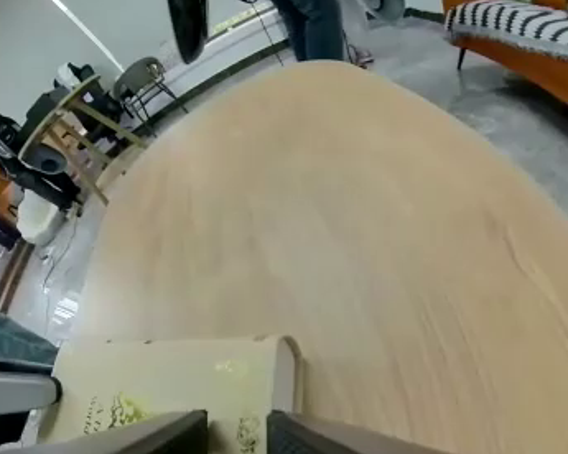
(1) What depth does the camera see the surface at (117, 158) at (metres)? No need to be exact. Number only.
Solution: 1.4
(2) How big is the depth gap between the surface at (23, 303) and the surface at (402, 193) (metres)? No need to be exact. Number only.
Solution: 1.4
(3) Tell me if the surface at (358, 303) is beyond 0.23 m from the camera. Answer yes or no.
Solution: no
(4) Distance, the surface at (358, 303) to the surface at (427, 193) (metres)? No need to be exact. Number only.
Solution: 0.1
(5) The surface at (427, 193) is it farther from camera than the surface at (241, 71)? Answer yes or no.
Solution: no
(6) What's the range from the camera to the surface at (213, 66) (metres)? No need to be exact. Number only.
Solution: 2.4
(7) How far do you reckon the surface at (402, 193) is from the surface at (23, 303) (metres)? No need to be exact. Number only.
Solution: 2.9
